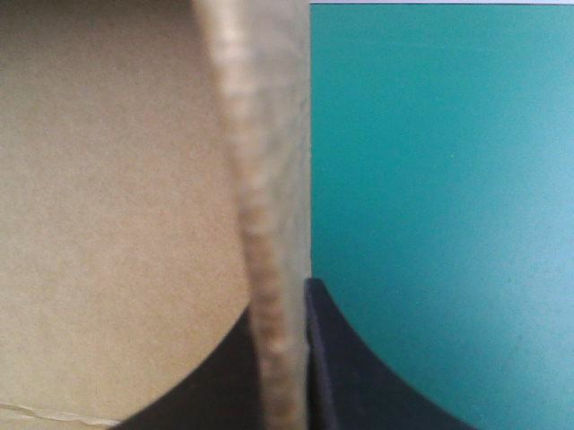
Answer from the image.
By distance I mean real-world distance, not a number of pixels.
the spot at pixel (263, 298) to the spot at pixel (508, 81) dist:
0.364 m
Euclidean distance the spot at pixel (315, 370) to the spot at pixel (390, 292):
0.286 m
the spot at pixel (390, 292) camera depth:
0.351 m
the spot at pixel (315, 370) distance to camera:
0.079 m
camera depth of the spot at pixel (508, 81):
0.385 m
